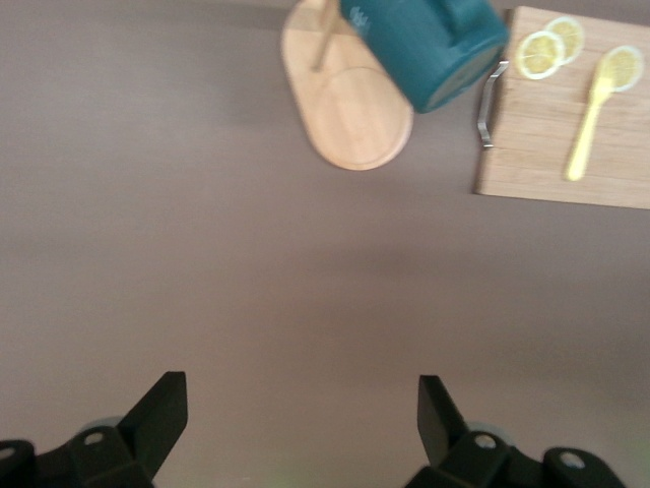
Where along the depth axis is the cup at 421,46, counting from the camera? Answer in a sentence. The cup at 421,46 appears at a camera distance of 25.2 cm.
What's the extra depth of the spot at 476,310 beyond the spot at 574,56? Answer in a sentence. From the viewpoint, the spot at 476,310 is farther than the spot at 574,56 by approximately 10.0 cm.
What is the depth value of the spot at 513,188? Answer in a sentence. The estimated depth of the spot at 513,188 from the camera is 55.5 cm.
Give me the range from the camera to the spot at 65,249. Answer in a sentence. Seen from the camera, the spot at 65,249 lies at a depth of 51.2 cm.
